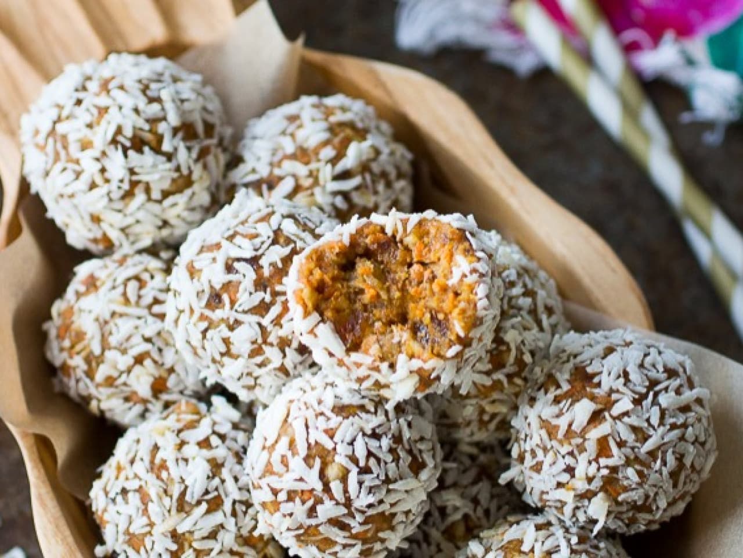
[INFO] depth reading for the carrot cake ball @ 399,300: 23.3 cm
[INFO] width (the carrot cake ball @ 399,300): 3.5 cm
